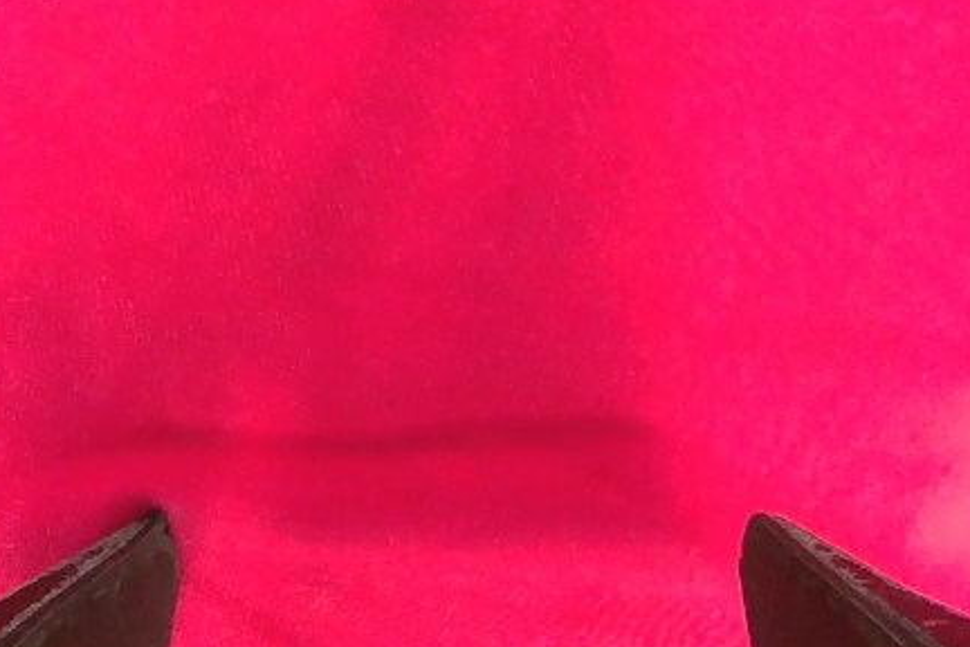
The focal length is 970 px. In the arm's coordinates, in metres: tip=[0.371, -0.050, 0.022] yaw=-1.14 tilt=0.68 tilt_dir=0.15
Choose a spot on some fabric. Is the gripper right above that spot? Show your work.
Fabric: pixel (472, 230)
Where the gripper would land: (445, 522)
Gap right in the picture ≈ 0.005 m
Gap up in the picture ≈ 0.047 m
Picture right, in the arm's axes = (cos(yaw), sin(yaw)) = (cos(-1.14), sin(-1.14)) = (0.418, -0.909)
Picture up, in the arm's axes = (-sin(yaw), cos(yaw)) = (0.909, 0.418)
Move = gap right × picture right + gap up × picture up = 0.005 × (0.418, -0.909) + 0.047 × (0.909, 0.418) = (0.045, 0.015) m
New position = tip + move = (0.371, -0.050) + (0.045, 0.015) = (0.416, -0.035) m
Length of the move = √(0.045² + 0.015²) = 0.047 m
Lined up (within 0.02 m)? 0.047 ≥ 0.02, so no
